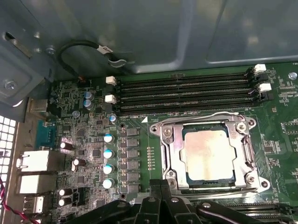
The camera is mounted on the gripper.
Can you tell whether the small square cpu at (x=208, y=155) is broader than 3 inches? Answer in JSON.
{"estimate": false}

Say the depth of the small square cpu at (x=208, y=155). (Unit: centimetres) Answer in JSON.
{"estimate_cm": 16.5}

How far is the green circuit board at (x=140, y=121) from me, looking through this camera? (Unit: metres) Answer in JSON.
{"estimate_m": 0.187}

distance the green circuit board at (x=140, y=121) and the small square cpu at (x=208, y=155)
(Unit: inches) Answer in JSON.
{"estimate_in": 2.8}

